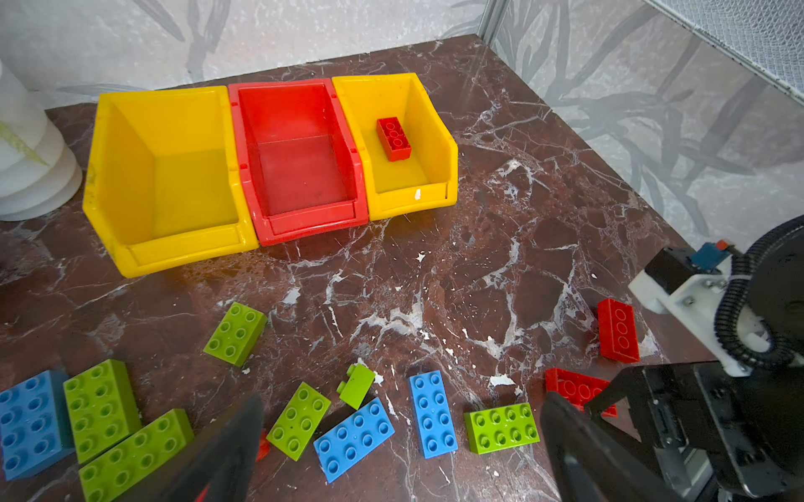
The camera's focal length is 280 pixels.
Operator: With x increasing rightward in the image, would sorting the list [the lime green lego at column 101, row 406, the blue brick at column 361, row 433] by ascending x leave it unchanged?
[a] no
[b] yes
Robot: [b] yes
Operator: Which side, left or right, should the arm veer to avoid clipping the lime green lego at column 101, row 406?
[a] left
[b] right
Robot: [b] right
